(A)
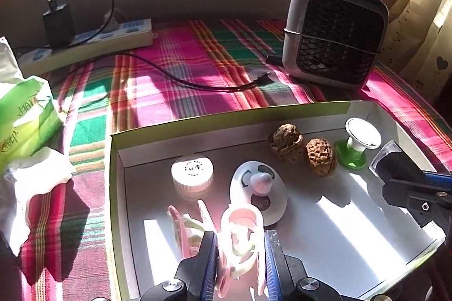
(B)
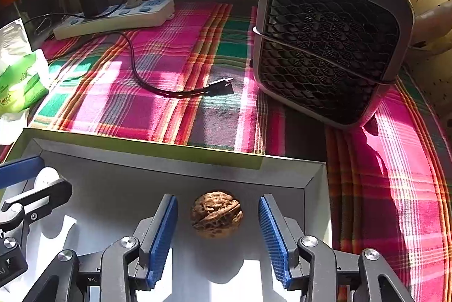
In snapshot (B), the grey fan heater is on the right.
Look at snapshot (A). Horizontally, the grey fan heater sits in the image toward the right.
